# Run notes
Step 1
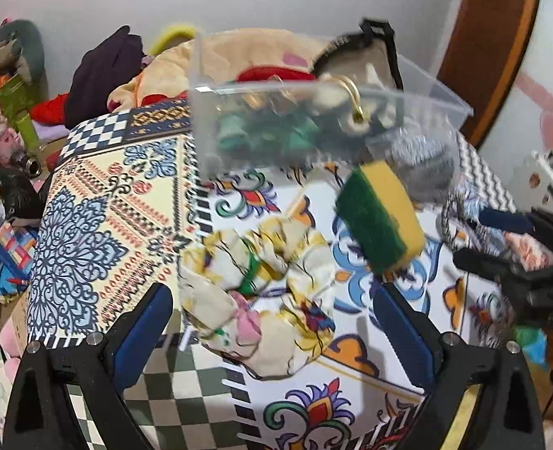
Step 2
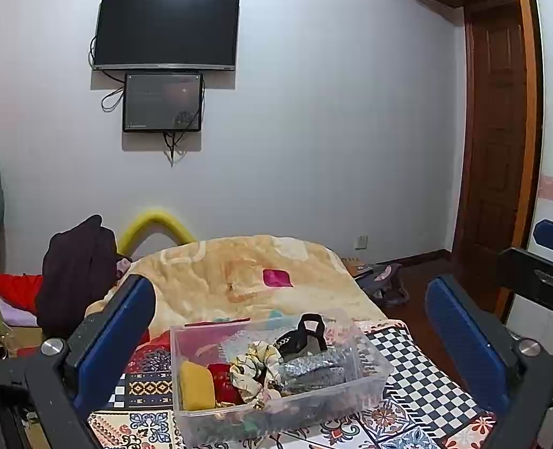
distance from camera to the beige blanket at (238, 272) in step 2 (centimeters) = 96
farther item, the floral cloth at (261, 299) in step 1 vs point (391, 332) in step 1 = floral cloth at (261, 299) in step 1
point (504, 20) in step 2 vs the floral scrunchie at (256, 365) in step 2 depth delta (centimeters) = 112
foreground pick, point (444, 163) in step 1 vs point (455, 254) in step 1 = point (455, 254) in step 1
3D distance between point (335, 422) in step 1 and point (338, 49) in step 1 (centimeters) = 28
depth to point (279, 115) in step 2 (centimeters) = 171
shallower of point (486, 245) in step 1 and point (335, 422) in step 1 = point (335, 422) in step 1
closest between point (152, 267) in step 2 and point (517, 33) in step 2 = point (152, 267) in step 2
